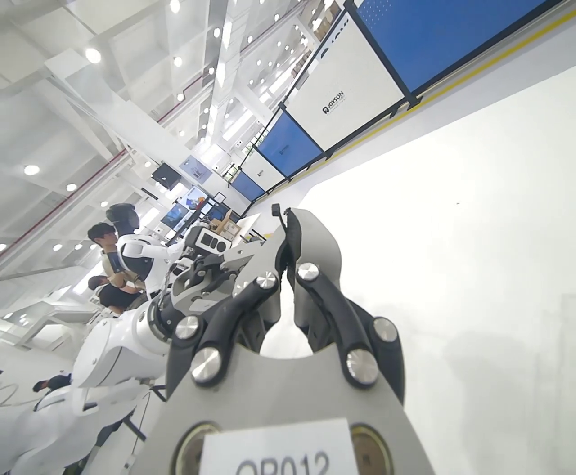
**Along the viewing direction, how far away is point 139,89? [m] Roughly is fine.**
I'd estimate 4.3 metres.

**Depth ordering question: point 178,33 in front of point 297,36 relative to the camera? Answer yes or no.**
Yes

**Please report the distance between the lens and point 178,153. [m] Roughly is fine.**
Estimated at 4.1 metres.

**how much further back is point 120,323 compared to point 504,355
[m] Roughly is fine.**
I'd say 0.1 metres.

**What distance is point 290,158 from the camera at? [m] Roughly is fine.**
Estimated at 3.7 metres.

